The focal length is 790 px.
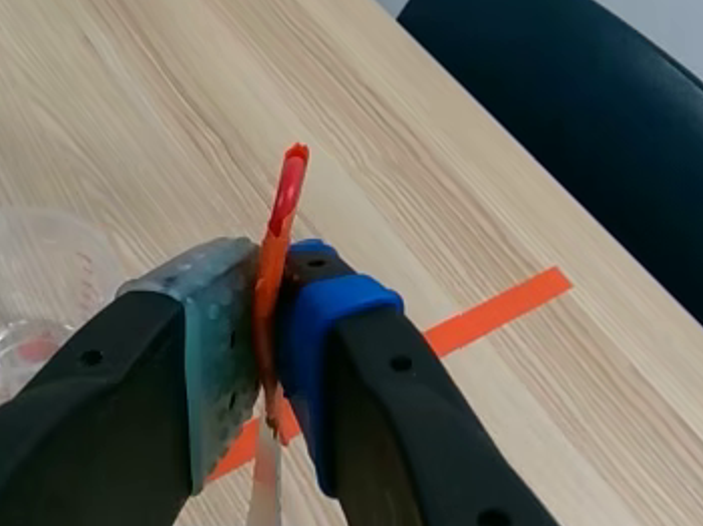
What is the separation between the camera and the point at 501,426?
459 mm

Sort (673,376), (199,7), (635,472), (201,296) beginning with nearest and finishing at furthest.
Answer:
(201,296), (635,472), (673,376), (199,7)

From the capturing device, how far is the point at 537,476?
44.4 centimetres

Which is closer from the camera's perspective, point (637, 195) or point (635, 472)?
point (635, 472)

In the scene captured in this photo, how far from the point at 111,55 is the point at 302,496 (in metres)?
0.37

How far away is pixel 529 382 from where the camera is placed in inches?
19.03

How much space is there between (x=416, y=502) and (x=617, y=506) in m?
0.42

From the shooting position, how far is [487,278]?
1.731 feet

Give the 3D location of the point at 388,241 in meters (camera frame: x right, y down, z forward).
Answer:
(0.025, -0.014, 0.529)

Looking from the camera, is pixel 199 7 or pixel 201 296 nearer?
pixel 201 296

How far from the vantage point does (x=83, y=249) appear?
1.283ft

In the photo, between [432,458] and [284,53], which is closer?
[432,458]

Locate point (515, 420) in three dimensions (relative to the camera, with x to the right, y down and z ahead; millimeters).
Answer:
(96, 93, 465)

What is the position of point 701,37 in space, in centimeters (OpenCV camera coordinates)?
(46.1, -29.7, 102.7)

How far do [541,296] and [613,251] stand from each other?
0.258 ft

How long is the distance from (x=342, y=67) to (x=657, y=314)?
30.5 cm

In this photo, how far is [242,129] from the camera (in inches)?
22.30

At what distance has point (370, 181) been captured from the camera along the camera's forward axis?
1.837 ft

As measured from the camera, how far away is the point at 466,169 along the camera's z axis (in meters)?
0.59

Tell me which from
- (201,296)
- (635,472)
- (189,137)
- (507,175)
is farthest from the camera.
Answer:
(507,175)

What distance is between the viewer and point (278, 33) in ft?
2.11

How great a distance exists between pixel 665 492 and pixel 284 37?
0.44 m

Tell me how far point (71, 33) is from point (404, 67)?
0.26 metres
